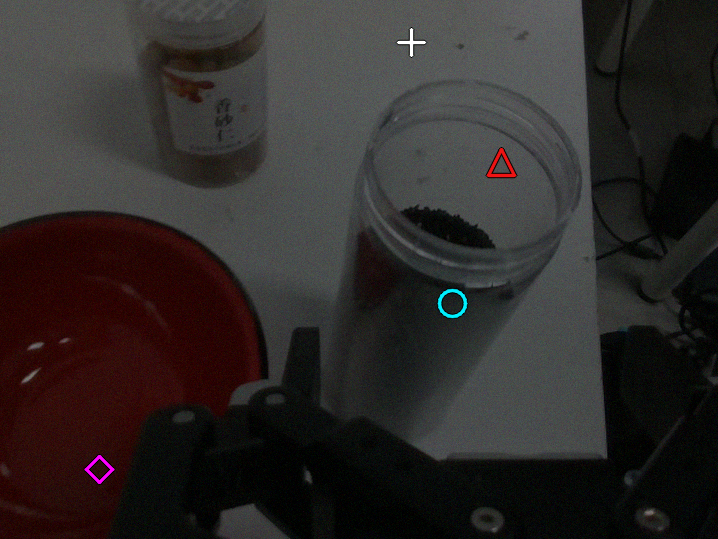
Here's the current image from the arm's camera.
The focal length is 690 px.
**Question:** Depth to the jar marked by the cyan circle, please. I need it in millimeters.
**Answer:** 201

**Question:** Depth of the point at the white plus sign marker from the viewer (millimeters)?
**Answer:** 466

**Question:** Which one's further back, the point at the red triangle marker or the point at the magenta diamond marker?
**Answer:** point at the magenta diamond marker

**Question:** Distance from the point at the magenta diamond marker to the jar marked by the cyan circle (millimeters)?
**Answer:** 192

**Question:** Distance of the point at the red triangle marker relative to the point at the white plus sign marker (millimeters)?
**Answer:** 274

